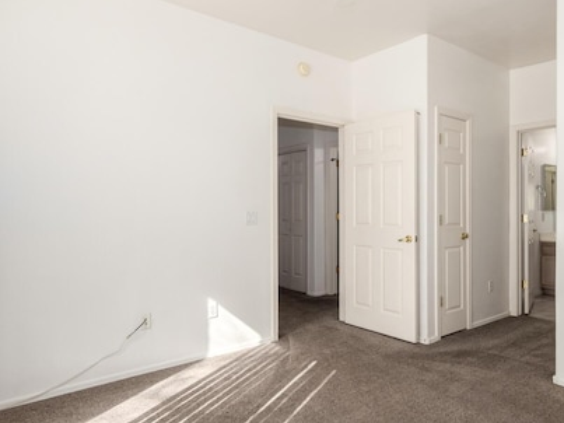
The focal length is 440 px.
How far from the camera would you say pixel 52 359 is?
280cm

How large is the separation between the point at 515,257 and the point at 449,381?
2228mm

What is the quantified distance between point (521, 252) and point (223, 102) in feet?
11.3

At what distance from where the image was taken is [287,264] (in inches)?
245

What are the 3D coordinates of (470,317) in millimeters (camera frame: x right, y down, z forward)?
(1803, 1005, 4042)

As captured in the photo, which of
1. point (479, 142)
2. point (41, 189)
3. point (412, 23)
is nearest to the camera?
point (41, 189)

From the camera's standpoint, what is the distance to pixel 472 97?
4.07 meters

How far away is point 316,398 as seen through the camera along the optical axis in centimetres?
267

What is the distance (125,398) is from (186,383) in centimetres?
39

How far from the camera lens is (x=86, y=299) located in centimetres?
291

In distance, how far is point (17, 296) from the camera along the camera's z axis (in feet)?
8.81

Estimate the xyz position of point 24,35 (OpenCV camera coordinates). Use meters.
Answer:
(-1.52, -1.04, 2.70)

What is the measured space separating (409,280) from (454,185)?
0.99 metres

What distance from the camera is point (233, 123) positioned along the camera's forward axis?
354cm

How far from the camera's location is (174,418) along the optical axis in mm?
2486

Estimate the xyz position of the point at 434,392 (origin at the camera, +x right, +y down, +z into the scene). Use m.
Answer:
(0.96, 1.14, 2.69)

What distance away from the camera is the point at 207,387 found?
2.89 metres

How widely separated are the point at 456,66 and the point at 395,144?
0.96 m

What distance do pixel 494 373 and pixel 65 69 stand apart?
3.49 metres

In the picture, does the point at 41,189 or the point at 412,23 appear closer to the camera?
the point at 41,189

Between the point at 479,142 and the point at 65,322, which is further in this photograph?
the point at 479,142

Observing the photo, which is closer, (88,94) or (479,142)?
(88,94)

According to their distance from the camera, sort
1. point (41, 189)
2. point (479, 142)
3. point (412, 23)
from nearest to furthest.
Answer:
point (41, 189), point (412, 23), point (479, 142)
